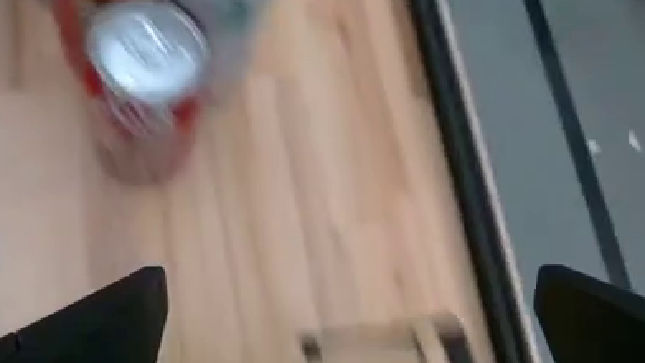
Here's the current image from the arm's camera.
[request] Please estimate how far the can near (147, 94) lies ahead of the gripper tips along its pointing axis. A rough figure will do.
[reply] 16 centimeters in the pointing direction.
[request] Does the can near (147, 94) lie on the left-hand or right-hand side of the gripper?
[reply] Left!
